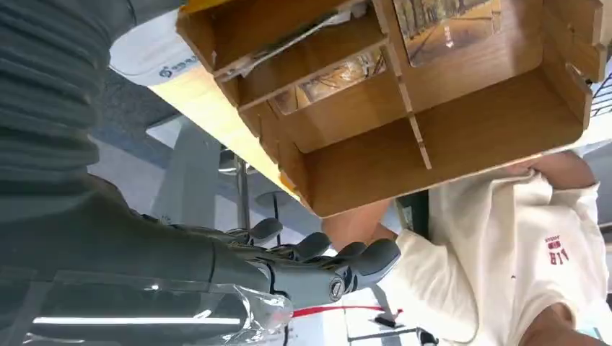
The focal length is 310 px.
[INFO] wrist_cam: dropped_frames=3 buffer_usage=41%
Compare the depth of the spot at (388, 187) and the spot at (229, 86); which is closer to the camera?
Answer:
The spot at (229, 86)
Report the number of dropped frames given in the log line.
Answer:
3 frames
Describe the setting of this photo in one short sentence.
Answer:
It is an indoor room with a person in a pale shirt standing near a robotic hand.
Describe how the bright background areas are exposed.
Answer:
somewhat overexposed
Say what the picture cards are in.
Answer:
a wooden compartment box
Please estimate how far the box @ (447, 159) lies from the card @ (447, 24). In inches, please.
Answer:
3.6 in
